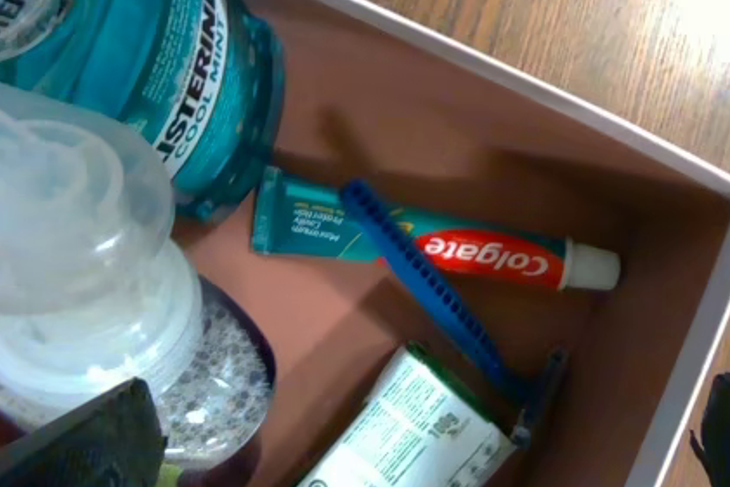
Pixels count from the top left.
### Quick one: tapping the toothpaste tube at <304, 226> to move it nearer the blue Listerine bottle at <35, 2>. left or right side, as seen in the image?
right

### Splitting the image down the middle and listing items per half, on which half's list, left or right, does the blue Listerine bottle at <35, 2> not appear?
right

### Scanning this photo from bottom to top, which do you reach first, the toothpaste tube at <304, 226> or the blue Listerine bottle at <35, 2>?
the toothpaste tube

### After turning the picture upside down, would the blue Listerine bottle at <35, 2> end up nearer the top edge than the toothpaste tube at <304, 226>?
no

